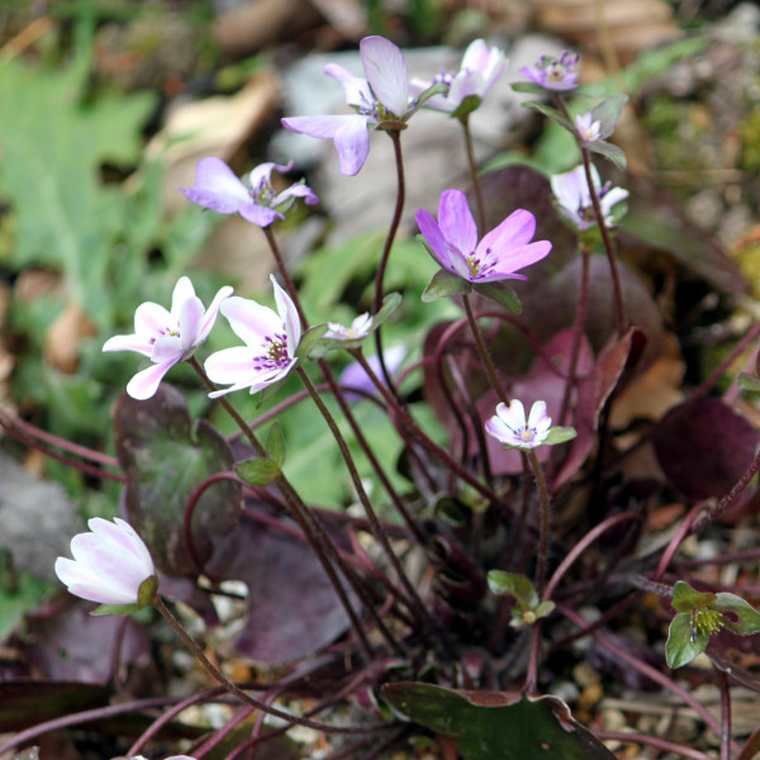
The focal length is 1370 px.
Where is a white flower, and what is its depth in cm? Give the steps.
Position in the image: (166, 335)
Edges: (127, 392), (226, 286)
Size in pixels = √((226 − 127)² + (392 − 286)²) = 145 px
Real size ≈ 2.5 cm
Depth = focal length × real size ÷ size in pixels = 1370 × 2.5 ÷ 145 = 23.6 cm
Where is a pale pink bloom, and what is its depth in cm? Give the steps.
Position in the image: (364, 101)
Edges: (335, 147), (399, 48)
Size in pixels = √((399 − 335)² + (147 − 48)²) = 118 px
Real size ≈ 2.1 cm
Depth = focal length × real size ÷ size in pixels = 1370 × 2.1 ÷ 118 = 24.4 cm
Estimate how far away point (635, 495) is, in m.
0.309
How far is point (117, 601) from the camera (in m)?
0.231
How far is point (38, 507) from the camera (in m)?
0.334
